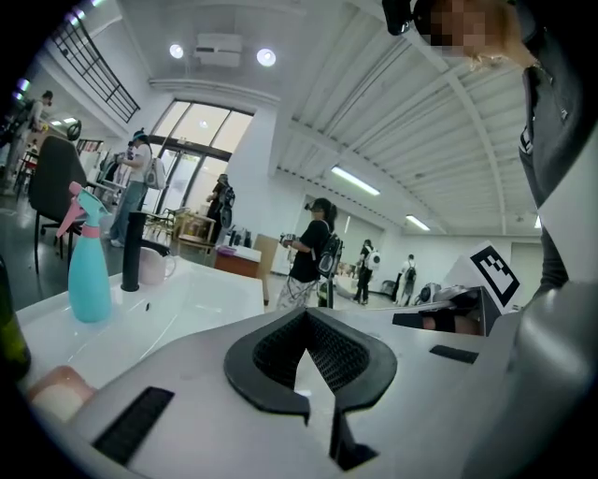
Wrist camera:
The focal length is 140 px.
So how far away from us is the surface at x=340, y=203 in this picture?
(1) 8.02 meters
(2) 1.36 meters
(3) 2.46 meters
(4) 4.44 meters
(4) 4.44 meters

How far off is the surface at x=286, y=175 from whoever took this picture?
(1) 3.93 meters
(2) 1.88 meters
(1) 3.93 meters

At what distance from the camera does the surface at x=386, y=184 appear?
(1) 6.58 meters
(2) 2.58 meters
(3) 4.12 meters
(2) 2.58 meters

Depth check: which is nearer the camera, the surface at x=273, y=260 or the surface at x=190, y=289?
(1) the surface at x=190, y=289
(2) the surface at x=273, y=260
(1) the surface at x=190, y=289

How far is the surface at x=386, y=184 from the surface at x=286, y=175?
(1) 5.36 meters
(2) 2.68 meters
(2) 2.68 meters

The surface at x=340, y=203 is how far from the surface at x=398, y=223?
(1) 2.62 meters
(2) 0.31 meters
(3) 0.63 meters
(4) 1.28 meters
(1) 2.62 meters

distance from camera to the surface at x=398, y=223?
(1) 46.43 meters
(2) 22.02 meters
(3) 10.44 meters
(4) 4.95 meters
(4) 4.95 meters

What distance separates the surface at x=177, y=197 from the camera?
(1) 10.18 meters
(2) 5.72 meters
(3) 18.13 meters
(4) 3.21 meters
(4) 3.21 meters

